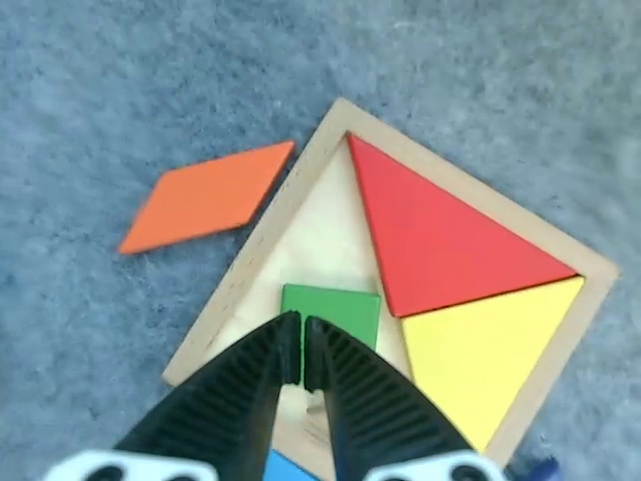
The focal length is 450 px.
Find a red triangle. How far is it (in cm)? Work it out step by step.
Pixel: (441, 235)
Edge pixels: (395, 315), (464, 201)
Apparent size = √((464 − 395)² + (315 − 201)²) = 133 px
Real size ≈ 4.8 cm
Distance from the camera = focal length × real size / apparent size = 450 × 4.8 / 133 = 16.2 cm
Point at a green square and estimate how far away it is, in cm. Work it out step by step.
Pixel: (336, 314)
Edge pixels: (280, 309), (378, 322)
Apparent size = √((378 − 280)² + (322 − 309)²) = 99 px
Real size ≈ 3.5 cm
Distance from the camera = focal length × real size / apparent size = 450 × 3.5 / 99 = 15.9 cm
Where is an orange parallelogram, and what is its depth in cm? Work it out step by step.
Pixel: (205, 195)
Edge pixels: (198, 164), (216, 233)
Apparent size = √((216 − 198)² + (233 − 164)²) = 71 px
Real size ≈ 2.6 cm
Distance from the camera = focal length × real size / apparent size = 450 × 2.6 / 71 = 16.5 cm
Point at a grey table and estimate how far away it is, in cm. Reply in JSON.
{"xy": [121, 90], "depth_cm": 17.2}
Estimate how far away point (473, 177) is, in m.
0.17
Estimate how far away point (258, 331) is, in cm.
11.3
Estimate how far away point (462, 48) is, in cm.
17.5
